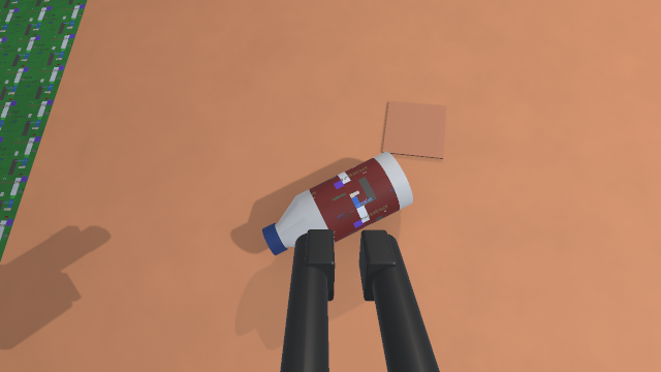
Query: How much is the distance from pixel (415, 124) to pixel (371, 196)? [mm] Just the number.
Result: 128
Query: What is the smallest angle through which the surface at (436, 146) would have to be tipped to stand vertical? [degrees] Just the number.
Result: 90
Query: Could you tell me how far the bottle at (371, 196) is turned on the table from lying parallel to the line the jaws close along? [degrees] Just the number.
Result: 26
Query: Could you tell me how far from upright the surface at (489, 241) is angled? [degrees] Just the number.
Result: 90
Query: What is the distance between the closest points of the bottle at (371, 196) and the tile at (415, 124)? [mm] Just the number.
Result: 22
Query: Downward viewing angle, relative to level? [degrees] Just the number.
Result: 70
